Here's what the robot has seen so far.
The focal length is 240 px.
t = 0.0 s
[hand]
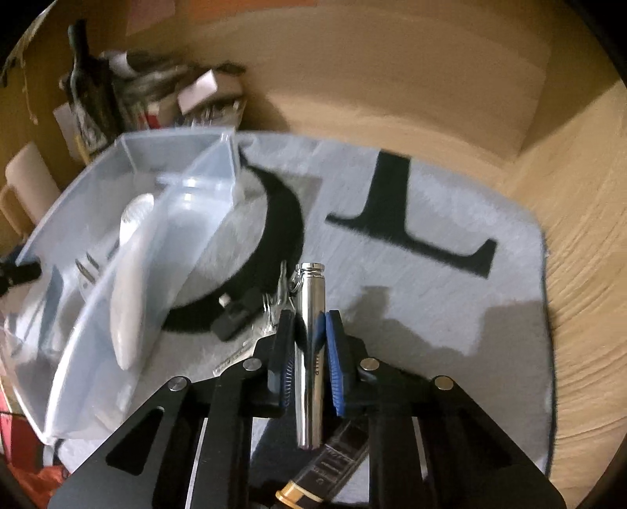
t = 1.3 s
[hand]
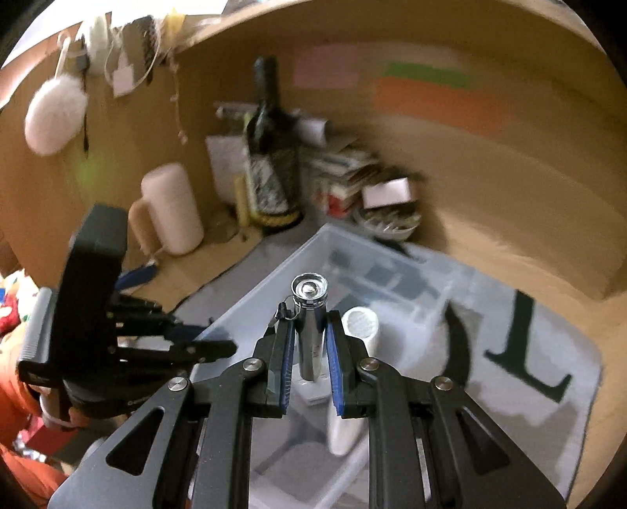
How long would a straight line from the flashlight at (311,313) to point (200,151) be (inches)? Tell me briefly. Looks like 16.4 in.
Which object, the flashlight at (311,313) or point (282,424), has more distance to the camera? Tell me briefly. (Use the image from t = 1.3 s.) Point (282,424) is the more distant one.
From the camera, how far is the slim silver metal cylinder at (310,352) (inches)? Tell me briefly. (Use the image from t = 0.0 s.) It's about 4.3 in away.
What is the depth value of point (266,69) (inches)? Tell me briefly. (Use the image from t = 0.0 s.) Looks like 10.7 in.
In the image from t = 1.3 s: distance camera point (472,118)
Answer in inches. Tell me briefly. I'd estimate 9.6 in.
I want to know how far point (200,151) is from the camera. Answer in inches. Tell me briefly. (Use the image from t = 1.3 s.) Depth: 15.4 in.
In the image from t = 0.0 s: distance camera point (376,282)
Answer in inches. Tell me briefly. Estimated at 7.0 in.
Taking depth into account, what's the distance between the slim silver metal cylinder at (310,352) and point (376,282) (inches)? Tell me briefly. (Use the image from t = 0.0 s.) 3.6 in or so.
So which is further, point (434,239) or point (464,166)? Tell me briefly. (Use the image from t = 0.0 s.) It would be point (464,166).
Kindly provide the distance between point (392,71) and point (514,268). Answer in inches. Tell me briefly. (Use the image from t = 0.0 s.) roughly 10.9 in
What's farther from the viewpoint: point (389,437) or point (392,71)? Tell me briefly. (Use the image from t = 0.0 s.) Looks like point (392,71).
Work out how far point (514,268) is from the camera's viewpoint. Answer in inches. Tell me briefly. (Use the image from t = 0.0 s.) Maybe 7.0 in.
